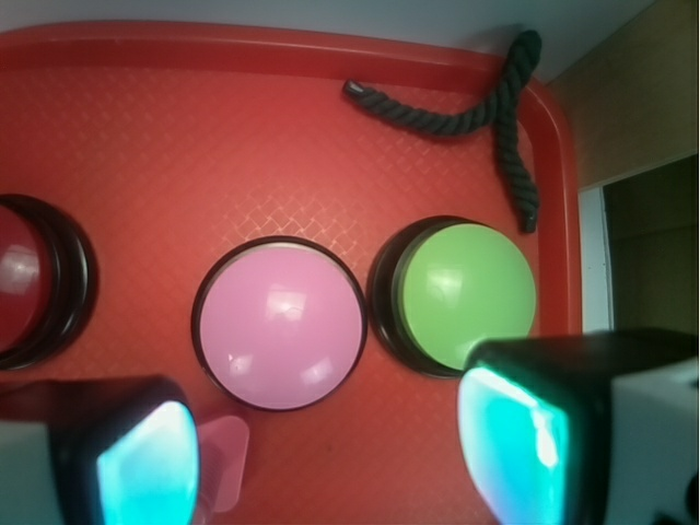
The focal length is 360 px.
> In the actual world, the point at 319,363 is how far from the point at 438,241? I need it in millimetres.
It's about 81 millimetres.
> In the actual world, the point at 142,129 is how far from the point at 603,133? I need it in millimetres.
It's about 252 millimetres.
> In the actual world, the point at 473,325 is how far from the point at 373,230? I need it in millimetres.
It's about 74 millimetres.
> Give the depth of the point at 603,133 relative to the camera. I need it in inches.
Close to 7.3 inches.
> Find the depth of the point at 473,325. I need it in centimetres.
Depth: 17.1 centimetres.
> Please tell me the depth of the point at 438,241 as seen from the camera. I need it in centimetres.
About 17.4 centimetres from the camera.
